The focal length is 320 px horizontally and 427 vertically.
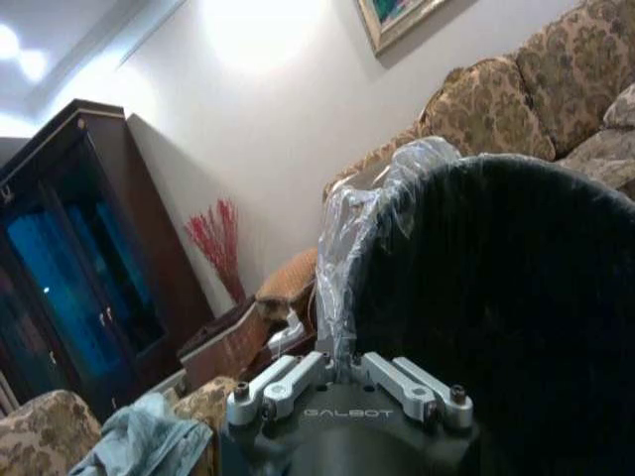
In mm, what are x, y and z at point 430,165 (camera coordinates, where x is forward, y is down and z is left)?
(234, -41, -79)

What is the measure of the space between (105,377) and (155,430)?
177.8 centimetres

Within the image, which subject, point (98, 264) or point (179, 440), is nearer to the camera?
point (179, 440)

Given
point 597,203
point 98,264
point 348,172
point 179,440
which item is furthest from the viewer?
point 98,264

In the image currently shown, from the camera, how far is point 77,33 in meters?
2.31

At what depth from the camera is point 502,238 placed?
0.24 m

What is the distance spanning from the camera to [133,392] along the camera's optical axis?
2.36m

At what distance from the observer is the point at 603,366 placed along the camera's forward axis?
0.715ft

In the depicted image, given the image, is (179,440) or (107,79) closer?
(179,440)

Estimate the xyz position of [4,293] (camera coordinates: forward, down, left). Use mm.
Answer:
(2406, 300, 2367)

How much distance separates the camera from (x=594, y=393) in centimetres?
22.3

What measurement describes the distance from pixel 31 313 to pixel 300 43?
8.138ft

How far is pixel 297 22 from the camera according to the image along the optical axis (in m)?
2.21

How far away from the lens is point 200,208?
2.51m

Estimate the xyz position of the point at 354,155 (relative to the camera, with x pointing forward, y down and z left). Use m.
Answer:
(2.287, -0.450, -0.236)

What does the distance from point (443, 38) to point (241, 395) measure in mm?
2374

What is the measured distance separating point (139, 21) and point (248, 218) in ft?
4.35

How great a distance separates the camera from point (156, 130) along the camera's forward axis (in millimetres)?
2463

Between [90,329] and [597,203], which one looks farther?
[90,329]

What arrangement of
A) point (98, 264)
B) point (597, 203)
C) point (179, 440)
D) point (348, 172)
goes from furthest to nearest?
point (98, 264), point (348, 172), point (179, 440), point (597, 203)

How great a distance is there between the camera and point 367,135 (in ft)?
7.40

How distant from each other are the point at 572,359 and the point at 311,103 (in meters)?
2.21

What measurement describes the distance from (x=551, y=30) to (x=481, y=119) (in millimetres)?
491
